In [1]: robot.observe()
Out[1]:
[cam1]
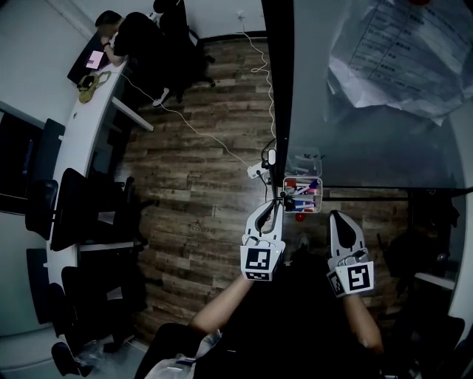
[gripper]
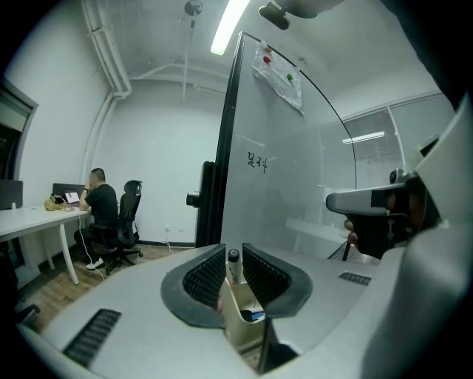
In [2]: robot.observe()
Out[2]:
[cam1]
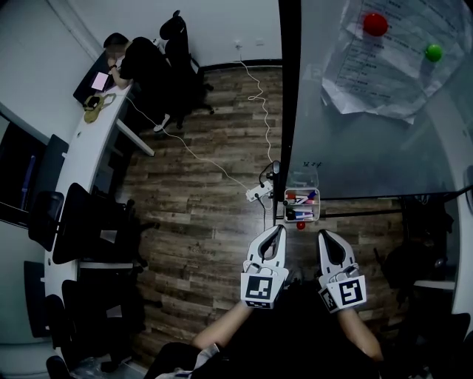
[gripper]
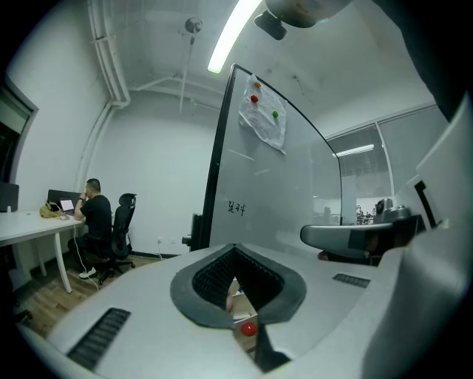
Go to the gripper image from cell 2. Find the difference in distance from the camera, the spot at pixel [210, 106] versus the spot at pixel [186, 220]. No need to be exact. 0.3 meters
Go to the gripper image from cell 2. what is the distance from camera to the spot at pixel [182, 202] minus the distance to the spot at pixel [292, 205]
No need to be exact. 1.5 meters
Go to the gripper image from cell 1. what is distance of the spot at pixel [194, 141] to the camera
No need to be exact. 1.9 meters
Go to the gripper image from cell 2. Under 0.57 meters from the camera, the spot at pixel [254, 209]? yep
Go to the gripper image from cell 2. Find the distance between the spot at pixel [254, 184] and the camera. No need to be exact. 0.3 meters
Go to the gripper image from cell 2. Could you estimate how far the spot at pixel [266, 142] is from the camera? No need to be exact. 0.3 meters
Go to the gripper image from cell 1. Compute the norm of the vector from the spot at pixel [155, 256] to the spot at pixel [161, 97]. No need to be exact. 2.8 meters
